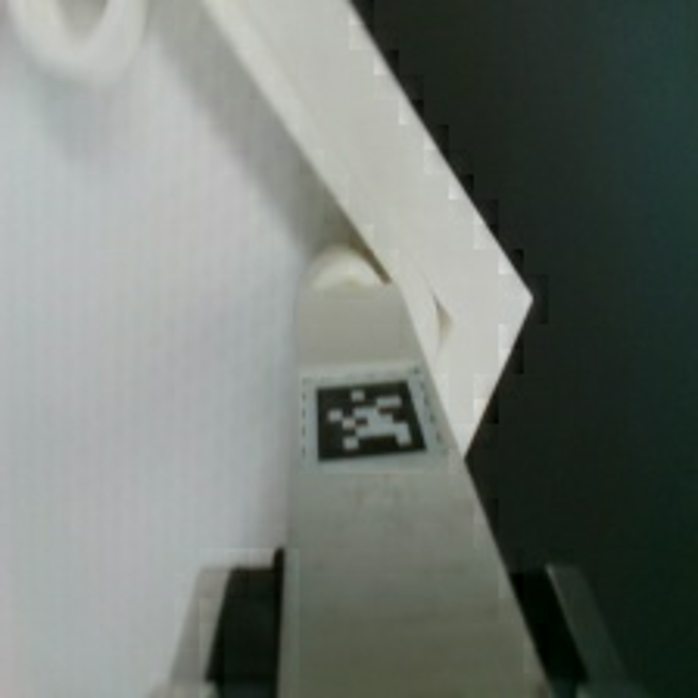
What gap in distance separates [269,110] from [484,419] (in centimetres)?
10.9

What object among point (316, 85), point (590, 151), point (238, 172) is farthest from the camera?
point (590, 151)

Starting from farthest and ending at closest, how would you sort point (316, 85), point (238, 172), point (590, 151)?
1. point (590, 151)
2. point (238, 172)
3. point (316, 85)

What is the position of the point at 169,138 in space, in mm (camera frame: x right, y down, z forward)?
(-63, -39, 169)

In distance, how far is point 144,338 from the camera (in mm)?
175

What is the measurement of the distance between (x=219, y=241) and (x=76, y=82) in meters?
0.053

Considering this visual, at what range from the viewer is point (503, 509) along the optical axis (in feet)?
0.682

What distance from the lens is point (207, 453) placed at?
183 millimetres

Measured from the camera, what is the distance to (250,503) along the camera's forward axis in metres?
0.187

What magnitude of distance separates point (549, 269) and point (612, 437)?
0.052 meters

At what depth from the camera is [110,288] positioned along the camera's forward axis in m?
0.172

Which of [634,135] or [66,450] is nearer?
[66,450]

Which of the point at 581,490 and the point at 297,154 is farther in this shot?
the point at 581,490

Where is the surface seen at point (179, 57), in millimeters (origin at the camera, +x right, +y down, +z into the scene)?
(-59, -54, 166)

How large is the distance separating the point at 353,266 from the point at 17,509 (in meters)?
0.130

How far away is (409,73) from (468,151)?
28 millimetres

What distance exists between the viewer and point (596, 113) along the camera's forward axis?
19.5 centimetres

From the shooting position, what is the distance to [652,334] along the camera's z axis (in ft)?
0.687

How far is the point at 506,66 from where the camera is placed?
7.36 inches

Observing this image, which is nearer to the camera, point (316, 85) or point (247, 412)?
point (316, 85)

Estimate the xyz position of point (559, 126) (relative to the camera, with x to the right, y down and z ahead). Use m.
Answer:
(0.080, -0.048, 0.193)

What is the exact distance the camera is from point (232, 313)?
0.586ft

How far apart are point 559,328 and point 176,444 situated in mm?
153
